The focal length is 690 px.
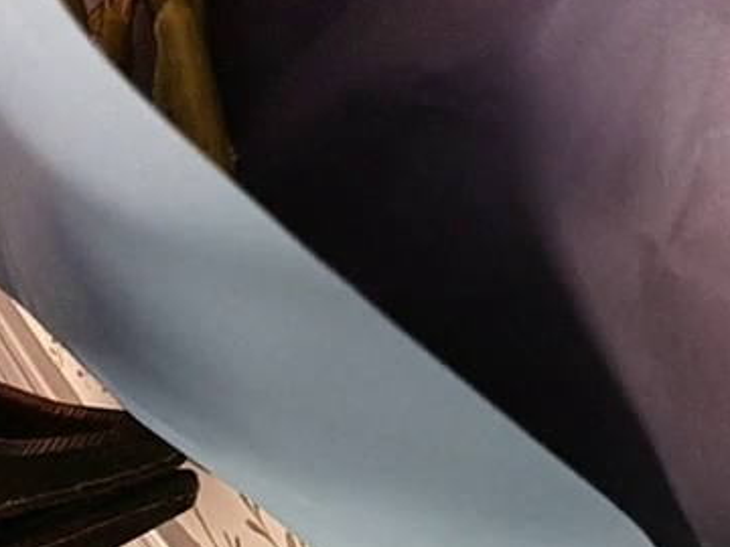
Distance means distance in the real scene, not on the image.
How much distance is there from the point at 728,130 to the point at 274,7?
0.064m

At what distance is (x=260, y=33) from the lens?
96 mm

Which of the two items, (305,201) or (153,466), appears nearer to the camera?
(305,201)

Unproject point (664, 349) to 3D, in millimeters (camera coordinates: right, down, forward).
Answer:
(29, 7, 62)

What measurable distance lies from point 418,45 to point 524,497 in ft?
0.171

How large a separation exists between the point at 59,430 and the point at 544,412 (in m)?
0.111

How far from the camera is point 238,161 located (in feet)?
0.351

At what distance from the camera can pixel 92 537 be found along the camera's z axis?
0.398 feet

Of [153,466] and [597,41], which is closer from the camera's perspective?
[597,41]

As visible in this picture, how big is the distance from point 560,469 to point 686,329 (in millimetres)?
20

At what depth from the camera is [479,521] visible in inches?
3.12

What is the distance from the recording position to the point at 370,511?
0.309 feet

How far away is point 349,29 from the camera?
83mm

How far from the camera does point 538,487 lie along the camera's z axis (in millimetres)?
71

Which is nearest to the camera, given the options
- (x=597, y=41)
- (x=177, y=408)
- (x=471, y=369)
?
(x=597, y=41)

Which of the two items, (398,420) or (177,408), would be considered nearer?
(398,420)

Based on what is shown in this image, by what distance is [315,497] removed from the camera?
103 mm

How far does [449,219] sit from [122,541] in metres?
0.096

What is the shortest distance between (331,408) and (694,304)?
48mm

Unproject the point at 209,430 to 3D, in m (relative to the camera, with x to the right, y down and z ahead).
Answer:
(-0.027, 0.026, 0.115)

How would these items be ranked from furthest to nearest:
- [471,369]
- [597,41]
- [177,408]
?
[177,408]
[471,369]
[597,41]

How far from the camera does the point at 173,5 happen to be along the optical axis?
9.9 centimetres

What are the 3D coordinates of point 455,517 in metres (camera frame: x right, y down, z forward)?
(0.011, 0.030, 0.082)
